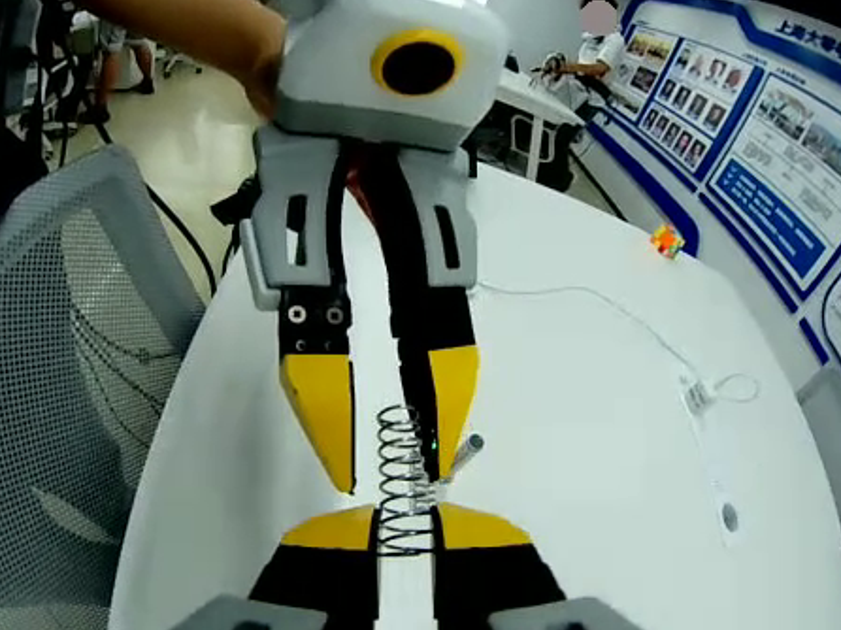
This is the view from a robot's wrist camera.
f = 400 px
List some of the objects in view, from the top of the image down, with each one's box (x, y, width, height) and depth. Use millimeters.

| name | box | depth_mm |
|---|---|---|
| blue white wall poster | [607, 25, 72, 96] | 2763 |
| blue white wall poster | [639, 41, 115, 133] | 2123 |
| white desk | [496, 70, 89, 111] | 1818 |
| colorful puzzle cube | [651, 224, 33, 34] | 761 |

